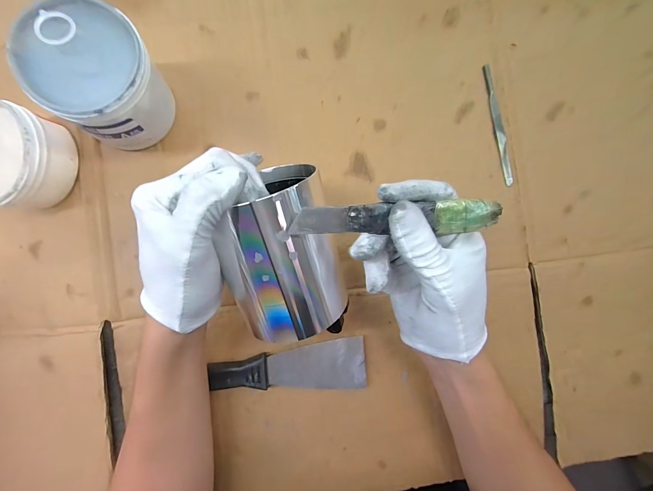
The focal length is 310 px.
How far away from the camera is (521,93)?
12.36 inches

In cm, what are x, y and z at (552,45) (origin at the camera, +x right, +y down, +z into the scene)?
(23.9, -21.0, 32.6)

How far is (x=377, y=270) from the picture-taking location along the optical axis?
20.7 cm

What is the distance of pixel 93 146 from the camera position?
0.944ft

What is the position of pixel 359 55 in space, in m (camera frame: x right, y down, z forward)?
(0.033, -0.190, 0.308)

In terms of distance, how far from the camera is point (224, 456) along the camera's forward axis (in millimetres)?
297

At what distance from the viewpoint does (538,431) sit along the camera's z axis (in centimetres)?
31.6

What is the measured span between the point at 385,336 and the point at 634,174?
29.9 cm

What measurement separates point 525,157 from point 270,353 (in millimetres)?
318

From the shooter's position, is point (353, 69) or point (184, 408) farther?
point (353, 69)

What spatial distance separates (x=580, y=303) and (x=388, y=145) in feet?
0.82

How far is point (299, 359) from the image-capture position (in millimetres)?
291

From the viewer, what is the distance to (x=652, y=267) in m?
0.32

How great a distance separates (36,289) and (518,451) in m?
0.46

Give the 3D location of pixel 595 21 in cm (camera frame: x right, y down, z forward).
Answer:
(28.5, -23.7, 32.7)

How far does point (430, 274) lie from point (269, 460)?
249 millimetres

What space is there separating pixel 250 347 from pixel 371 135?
0.24m

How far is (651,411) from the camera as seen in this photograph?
320mm

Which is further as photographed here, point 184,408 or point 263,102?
point 263,102

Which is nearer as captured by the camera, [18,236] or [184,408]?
[184,408]

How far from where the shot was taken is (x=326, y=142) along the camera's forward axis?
1.003 feet
